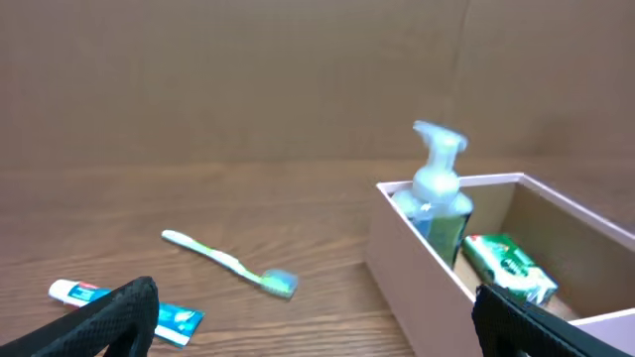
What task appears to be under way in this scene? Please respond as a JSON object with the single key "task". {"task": "packing toiletries into a box"}
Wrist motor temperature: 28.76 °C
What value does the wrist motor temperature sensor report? The wrist motor temperature sensor reports 28.76 °C.
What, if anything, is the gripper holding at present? The gripper is not holding anything.
Depth estimate for the container near (417, 259), please. I'd estimate 266 millimeters.
Where along the depth axis is the spot at (394, 218), counting from the camera? Approximately 302 millimeters.
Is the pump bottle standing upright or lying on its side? The pump bottle is standing upright.
